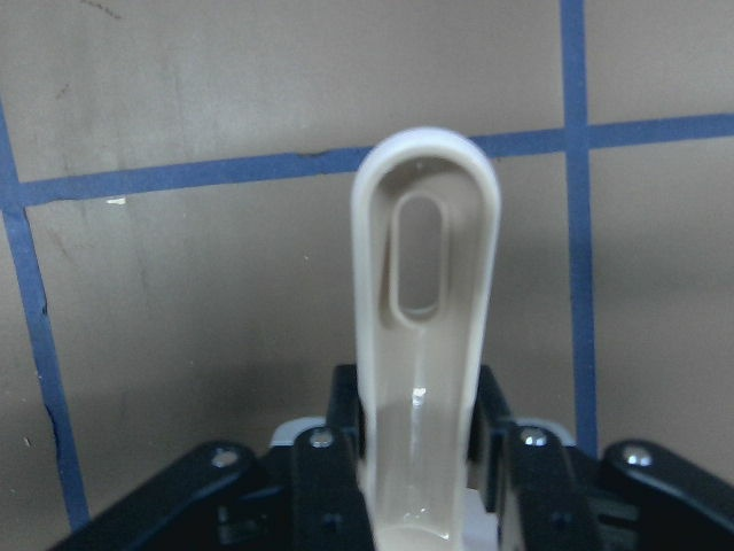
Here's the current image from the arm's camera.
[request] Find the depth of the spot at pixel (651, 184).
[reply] 8.8 inches.
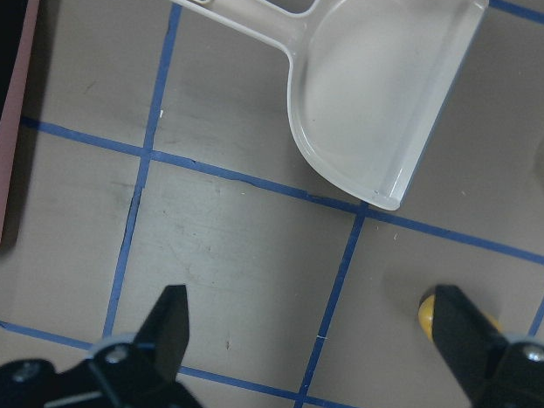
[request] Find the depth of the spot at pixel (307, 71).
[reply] 16.1 inches.
